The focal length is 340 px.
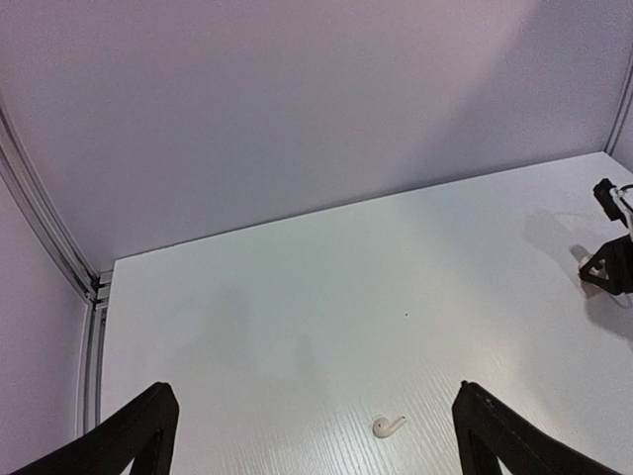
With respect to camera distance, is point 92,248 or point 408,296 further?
point 92,248

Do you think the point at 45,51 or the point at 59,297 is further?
the point at 59,297

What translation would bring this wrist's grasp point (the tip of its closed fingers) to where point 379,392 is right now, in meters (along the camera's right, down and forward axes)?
(0.063, 0.100, 0.203)

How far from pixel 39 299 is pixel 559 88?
2.953 feet

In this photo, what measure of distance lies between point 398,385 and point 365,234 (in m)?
0.216

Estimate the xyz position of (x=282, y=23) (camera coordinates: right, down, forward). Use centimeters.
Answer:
(-3.4, -22.6, 31.5)

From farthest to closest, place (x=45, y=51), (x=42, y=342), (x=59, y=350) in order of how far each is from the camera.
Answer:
(x=59, y=350), (x=42, y=342), (x=45, y=51)

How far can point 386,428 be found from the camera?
0.876 feet

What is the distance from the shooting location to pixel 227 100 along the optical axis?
35.6 cm

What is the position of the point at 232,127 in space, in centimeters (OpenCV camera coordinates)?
(-9.6, -12.6, 38.0)

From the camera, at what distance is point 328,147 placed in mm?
438

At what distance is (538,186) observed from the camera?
0.524 metres

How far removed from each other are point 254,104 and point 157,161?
0.450ft

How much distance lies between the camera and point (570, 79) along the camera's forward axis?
47.6 centimetres

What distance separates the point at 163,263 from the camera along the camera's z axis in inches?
17.16

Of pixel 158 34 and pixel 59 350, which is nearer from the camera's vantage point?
pixel 158 34

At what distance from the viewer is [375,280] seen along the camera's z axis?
397 mm

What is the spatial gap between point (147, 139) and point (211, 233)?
168mm

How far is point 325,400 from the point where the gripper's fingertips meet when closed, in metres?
0.227

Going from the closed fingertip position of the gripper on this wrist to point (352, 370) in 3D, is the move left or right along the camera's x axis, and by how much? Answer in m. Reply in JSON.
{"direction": "right", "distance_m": 0.038}

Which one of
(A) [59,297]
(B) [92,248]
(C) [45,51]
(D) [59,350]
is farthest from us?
(B) [92,248]

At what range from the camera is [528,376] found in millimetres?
284

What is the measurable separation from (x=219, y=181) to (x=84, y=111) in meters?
0.194

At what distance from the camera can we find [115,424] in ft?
0.216

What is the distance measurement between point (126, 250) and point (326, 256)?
0.292 meters

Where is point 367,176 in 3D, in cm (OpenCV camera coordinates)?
(7.9, -8.3, 48.8)

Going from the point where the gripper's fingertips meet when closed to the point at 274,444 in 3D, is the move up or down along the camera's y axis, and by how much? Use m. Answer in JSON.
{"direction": "down", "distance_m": 0.138}
